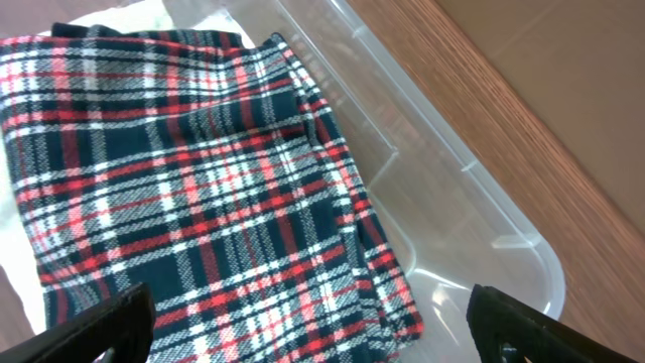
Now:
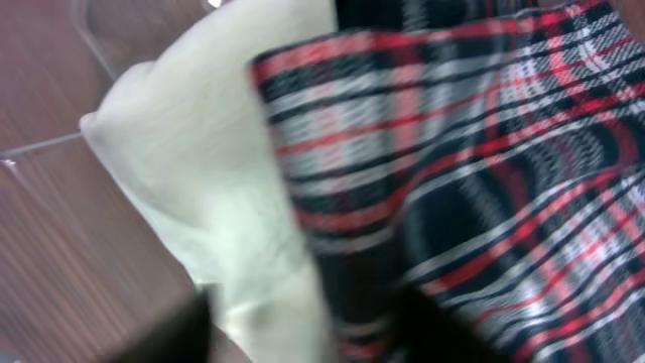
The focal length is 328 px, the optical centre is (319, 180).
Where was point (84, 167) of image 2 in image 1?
out of view
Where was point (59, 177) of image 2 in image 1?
out of view
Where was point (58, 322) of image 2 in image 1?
out of view
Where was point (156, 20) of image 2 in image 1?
out of view
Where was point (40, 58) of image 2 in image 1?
out of view
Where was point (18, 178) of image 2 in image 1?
out of view
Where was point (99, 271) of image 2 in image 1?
out of view
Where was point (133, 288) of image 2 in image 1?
out of view
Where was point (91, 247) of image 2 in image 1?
out of view
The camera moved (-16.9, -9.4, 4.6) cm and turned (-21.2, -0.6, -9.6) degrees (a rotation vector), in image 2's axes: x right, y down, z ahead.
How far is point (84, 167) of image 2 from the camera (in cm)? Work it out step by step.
In image 1: out of view, so can't triangulate
Depth: about 20.5 cm
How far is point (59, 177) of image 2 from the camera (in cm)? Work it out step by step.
In image 1: out of view, so can't triangulate
Depth: about 20.6 cm
